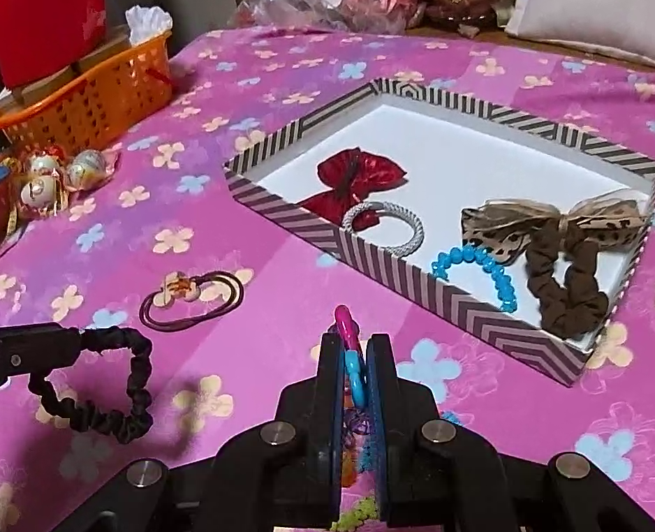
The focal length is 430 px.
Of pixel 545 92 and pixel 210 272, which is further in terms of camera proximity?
pixel 545 92

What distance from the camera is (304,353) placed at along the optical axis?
26.5 cm

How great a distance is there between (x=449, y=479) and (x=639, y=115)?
548mm

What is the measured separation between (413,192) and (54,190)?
1.374ft

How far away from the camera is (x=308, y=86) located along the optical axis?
581 millimetres

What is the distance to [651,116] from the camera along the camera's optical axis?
1.323ft

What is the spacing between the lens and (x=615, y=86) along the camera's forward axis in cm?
41.8

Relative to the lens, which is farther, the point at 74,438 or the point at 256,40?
the point at 256,40

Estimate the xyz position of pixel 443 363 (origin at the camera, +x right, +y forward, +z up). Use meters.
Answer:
(0.067, 0.243, -0.058)

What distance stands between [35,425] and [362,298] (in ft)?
0.847

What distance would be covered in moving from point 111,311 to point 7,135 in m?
0.405

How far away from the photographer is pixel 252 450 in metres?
0.072

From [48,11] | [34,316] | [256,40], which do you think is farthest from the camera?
[256,40]

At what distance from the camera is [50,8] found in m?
0.415

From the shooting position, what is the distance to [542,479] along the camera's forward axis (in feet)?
0.206

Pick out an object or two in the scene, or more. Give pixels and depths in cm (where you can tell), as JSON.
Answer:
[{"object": "black scrunchie", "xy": [111, 385], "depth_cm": 26.5}, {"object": "brown scrunchie", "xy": [568, 284], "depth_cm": 23.5}, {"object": "open box", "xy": [453, 301], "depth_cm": 24.1}, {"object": "red bow", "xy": [359, 183], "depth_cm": 35.7}, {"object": "blue bead bracelet", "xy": [474, 270]}]

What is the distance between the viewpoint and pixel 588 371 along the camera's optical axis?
8.48 inches

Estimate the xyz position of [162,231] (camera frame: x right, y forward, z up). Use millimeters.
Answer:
(-155, 383, 31)
